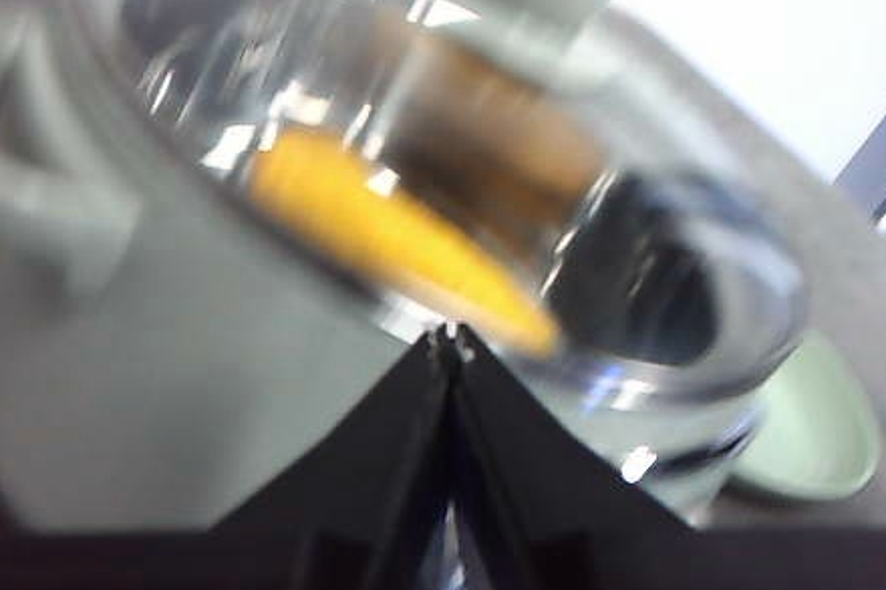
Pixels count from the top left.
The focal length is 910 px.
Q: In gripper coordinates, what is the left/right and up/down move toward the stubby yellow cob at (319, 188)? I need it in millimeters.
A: left 44 millimeters, then down 42 millimeters
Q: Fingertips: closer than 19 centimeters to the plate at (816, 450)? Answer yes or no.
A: no
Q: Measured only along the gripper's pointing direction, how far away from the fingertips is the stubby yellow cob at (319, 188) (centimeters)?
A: 17.3 centimeters
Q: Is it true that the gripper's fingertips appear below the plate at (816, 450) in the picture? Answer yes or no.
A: no
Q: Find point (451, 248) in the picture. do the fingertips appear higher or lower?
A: lower
